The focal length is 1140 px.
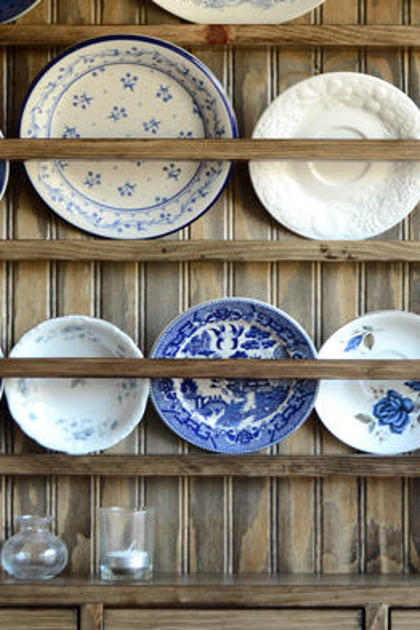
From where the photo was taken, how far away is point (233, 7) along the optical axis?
1571mm

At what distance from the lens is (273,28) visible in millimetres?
1529

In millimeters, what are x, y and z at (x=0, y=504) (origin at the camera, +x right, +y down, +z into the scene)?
(-290, 262, 1581)

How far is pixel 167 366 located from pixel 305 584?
1.09 feet

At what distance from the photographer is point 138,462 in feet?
4.95

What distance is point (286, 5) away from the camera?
1.57 metres

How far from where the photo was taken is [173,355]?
5.10ft

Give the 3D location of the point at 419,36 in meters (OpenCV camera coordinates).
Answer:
(0.28, -0.37, 1.52)

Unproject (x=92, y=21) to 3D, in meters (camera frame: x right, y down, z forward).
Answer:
(-0.16, -0.41, 1.59)

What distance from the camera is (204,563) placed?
1559mm

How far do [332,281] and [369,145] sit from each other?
0.68 ft

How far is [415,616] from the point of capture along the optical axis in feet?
4.69

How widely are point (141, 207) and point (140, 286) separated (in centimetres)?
11

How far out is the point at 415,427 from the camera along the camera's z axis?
154cm

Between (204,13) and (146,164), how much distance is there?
221 mm

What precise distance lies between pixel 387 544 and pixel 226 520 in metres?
0.22

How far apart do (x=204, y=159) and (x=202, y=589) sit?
550mm

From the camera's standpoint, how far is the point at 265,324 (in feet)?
5.11
